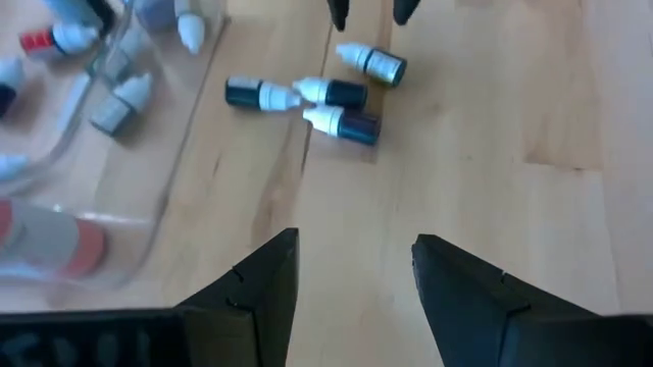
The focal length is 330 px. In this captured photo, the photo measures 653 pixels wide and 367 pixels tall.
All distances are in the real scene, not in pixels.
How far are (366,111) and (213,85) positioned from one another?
0.109 meters

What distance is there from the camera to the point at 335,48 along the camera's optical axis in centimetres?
23.6

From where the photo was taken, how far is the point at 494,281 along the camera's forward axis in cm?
7.1

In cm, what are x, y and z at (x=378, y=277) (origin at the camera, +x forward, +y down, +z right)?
(17.9, 4.9, 2.6)

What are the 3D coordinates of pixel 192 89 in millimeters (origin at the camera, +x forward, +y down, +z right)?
(231, -68, -96)

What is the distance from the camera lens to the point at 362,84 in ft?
0.733

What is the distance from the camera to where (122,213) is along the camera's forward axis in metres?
0.201

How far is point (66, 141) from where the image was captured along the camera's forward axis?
222mm

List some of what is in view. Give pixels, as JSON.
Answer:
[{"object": "clear plastic box", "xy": [153, 220]}]

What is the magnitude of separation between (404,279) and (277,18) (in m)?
0.208

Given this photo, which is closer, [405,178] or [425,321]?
[425,321]

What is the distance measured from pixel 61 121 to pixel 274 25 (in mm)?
166

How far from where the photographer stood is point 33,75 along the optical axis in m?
0.244

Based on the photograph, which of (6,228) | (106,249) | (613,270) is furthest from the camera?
(106,249)

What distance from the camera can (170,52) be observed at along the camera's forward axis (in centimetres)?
24.4

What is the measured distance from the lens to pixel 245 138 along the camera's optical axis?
0.214m

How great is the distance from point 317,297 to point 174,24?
225 mm

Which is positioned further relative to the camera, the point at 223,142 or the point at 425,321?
the point at 223,142
